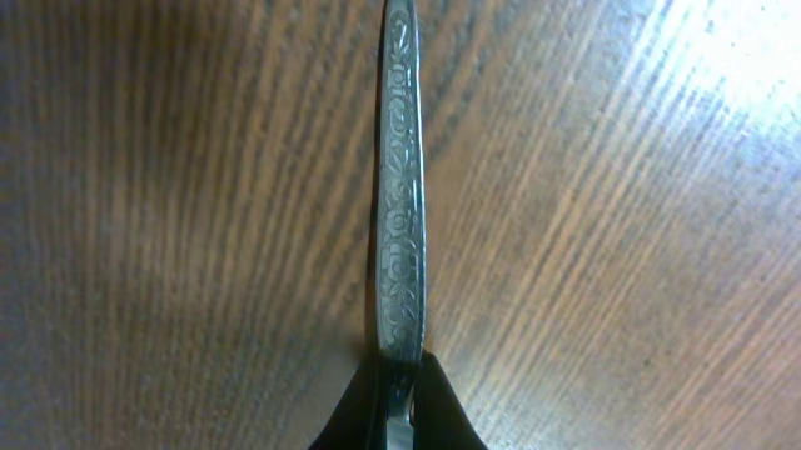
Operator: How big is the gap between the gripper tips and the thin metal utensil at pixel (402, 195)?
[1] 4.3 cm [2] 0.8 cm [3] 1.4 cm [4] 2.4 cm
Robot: 1
